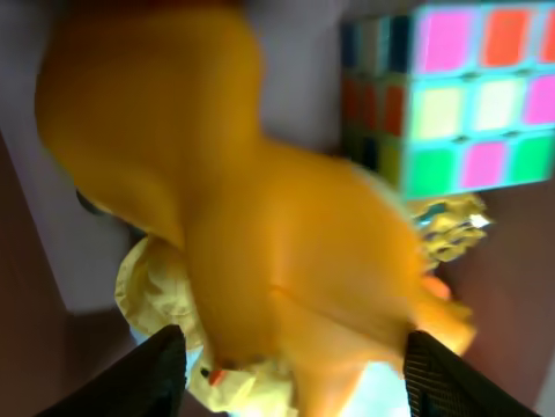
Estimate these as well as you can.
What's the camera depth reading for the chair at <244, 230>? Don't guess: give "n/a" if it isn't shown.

n/a

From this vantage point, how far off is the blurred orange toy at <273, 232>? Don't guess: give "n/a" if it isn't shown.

roughly 0.089 m

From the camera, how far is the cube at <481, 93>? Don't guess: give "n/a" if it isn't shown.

roughly 0.105 m

